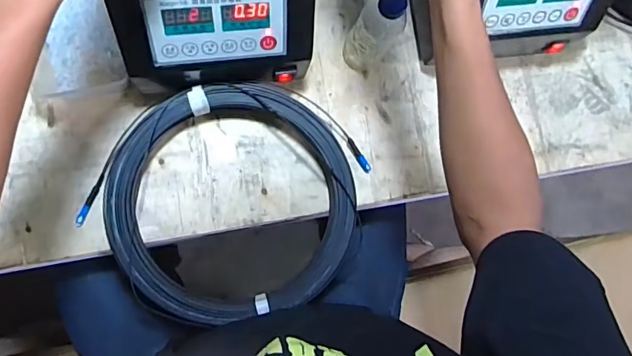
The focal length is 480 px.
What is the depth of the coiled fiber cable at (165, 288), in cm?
63.1
